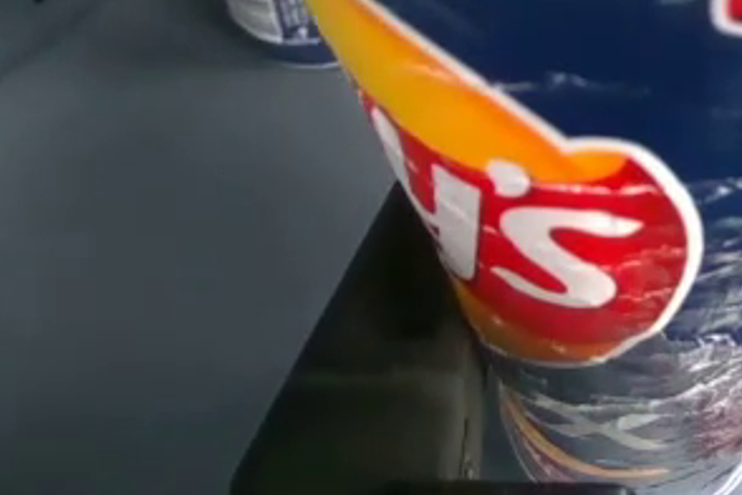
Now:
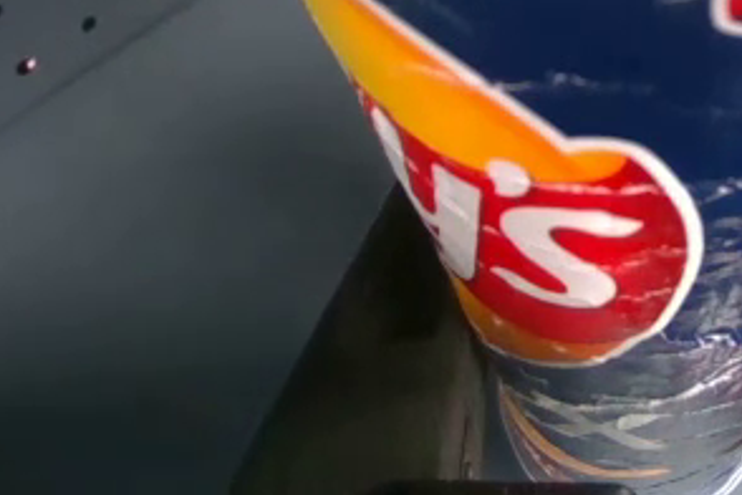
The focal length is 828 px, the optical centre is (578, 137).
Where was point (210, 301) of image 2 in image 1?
[63, 379]
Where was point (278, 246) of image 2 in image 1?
[138, 309]
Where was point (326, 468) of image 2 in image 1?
on the gripper
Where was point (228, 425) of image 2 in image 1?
out of view
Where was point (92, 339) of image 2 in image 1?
out of view
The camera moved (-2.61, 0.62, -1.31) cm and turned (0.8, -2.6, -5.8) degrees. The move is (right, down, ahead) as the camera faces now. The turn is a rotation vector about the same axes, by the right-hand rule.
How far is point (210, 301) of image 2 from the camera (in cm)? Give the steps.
Match in image 1: (63, 379)
Lens distortion: too large to triangulate
Estimated depth ≈ 22.8 cm
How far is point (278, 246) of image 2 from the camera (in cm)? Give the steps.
Match in image 1: (138, 309)
Lens distortion: small
Corrected for the turn = (138, 309) rotated by (-0.8, 2.6, 5.8) degrees = (169, 274)
Shift in x = 169 - 278 = -109 px
Pixels from centre = 169 - 578 = -409 px
Depth = (focal length * move right - pixels from centre * move ahead) / shift = (828 * (-2.61) - (-409) * (-1.31)) / (-109) = (-2161.08 - 535.79) / (-109) = -2696.87 / (-109) = 24.7 cm
